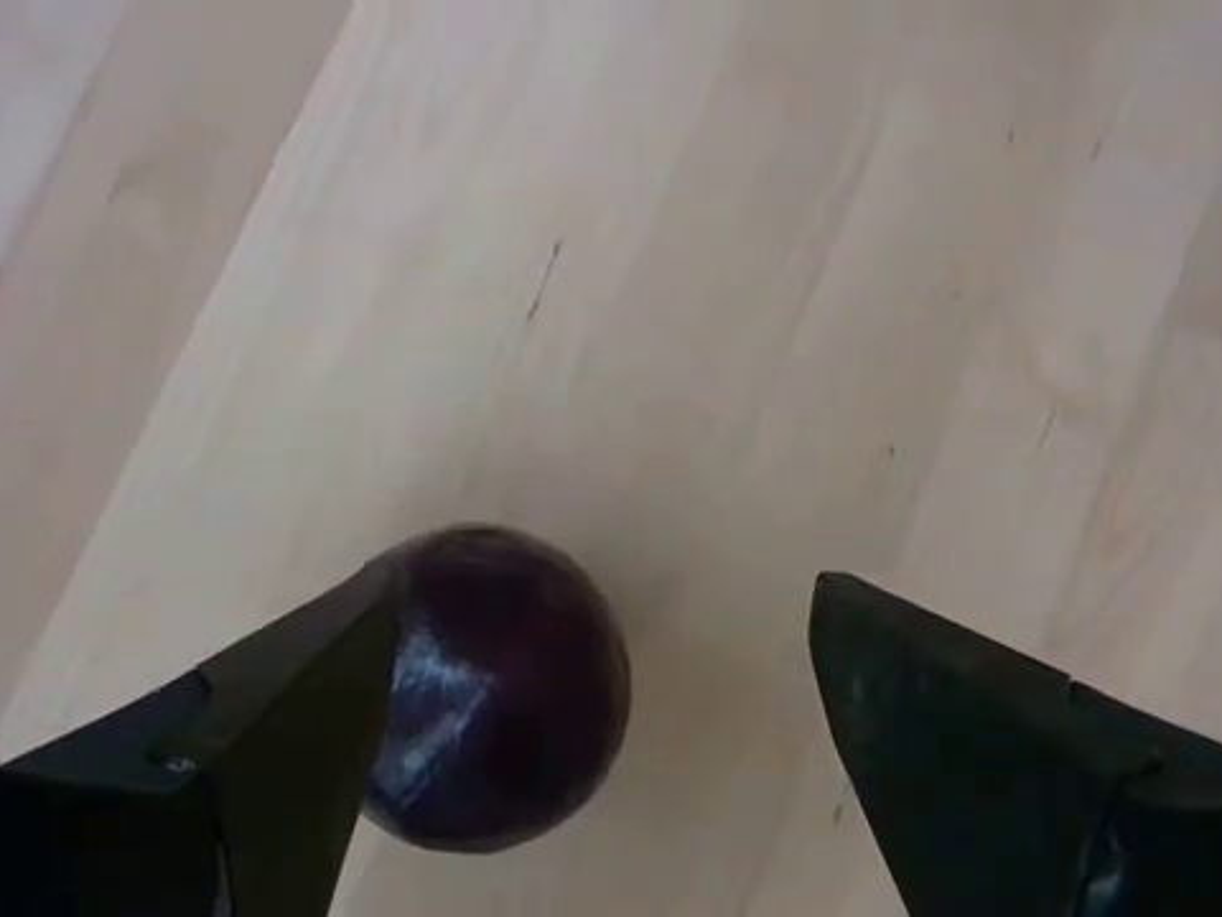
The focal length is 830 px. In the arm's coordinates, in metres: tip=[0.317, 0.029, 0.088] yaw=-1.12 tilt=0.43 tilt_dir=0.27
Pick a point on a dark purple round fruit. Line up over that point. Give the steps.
Dark purple round fruit: at (490, 683)
Spot straight below the gripper: (561, 583)
Offset right in the picture ≈ -0.015 m
Offset up in the picture ≈ -0.019 m
Picture right, in the arm's axes = (cos(yaw), sin(yaw)) = (cos(-1.12), sin(-1.12)) = (0.436, -0.900)
Picture up, in the arm's axes = (-sin(yaw), cos(yaw)) = (0.900, 0.436)
Move = offset right × picture right + offset up × picture up = -0.015 × (0.436, -0.900) + (-0.019) × (0.900, 0.436) = (-0.024, 0.005) m
Target = tip + move = (0.317, 0.029) + (-0.024, 0.005) = (0.293, 0.034) m
Distance to move = √((-0.024)² + 0.005²) = 0.025 m
Lined up before moving (within 0.02 m)? 0.025 ≥ 0.02, so no
